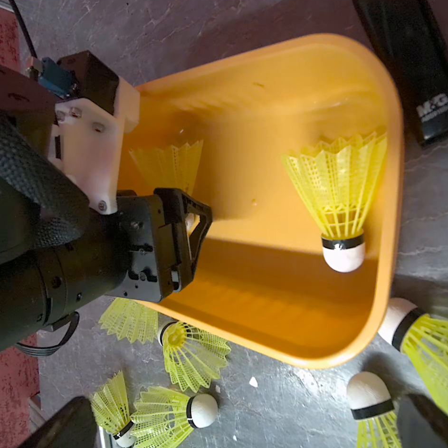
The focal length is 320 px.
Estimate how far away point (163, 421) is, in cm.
30.7
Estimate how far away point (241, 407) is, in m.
0.30
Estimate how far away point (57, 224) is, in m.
0.14
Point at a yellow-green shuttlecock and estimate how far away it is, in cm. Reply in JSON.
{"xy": [170, 413], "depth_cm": 31.0}
